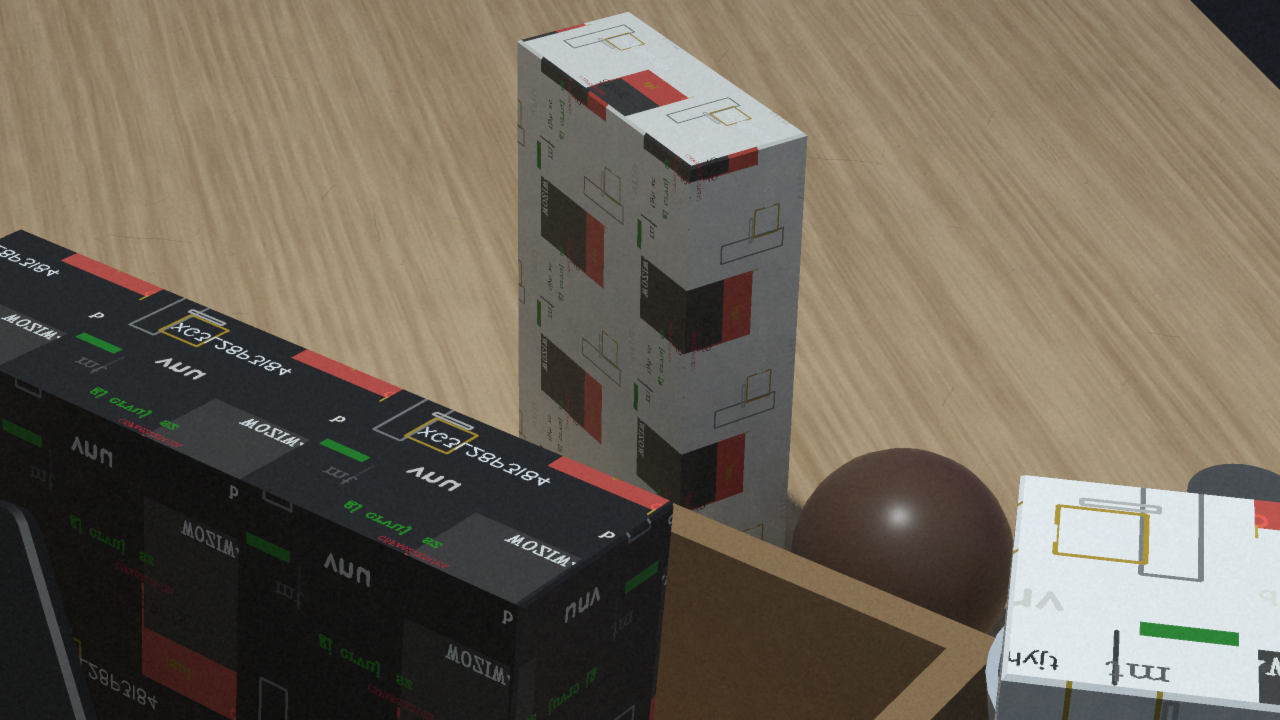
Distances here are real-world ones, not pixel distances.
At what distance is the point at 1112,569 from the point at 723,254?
0.37 m

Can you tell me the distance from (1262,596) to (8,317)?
347 millimetres

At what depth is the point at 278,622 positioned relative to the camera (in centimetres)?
64.3

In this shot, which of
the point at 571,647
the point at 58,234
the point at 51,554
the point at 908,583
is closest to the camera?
the point at 571,647

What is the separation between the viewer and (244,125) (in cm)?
116.2

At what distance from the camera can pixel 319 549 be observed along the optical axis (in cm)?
62.7

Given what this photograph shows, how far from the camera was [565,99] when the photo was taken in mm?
848

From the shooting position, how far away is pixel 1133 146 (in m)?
1.16

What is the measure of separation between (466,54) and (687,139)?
42.2 centimetres

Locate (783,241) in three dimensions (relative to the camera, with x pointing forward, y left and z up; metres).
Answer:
(0.831, -0.041, 0.034)

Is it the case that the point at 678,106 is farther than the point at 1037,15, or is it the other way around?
the point at 1037,15

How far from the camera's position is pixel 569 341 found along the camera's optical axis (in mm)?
889

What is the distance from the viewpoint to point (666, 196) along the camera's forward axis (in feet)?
2.67

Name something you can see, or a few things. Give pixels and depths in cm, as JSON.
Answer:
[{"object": "box", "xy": [658, 271], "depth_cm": 82.9}]

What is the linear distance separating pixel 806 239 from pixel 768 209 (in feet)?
0.89

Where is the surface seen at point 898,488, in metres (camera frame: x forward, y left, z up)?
(0.839, -0.075, -0.037)

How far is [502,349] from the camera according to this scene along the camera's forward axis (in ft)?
3.35

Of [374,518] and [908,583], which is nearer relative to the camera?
[374,518]
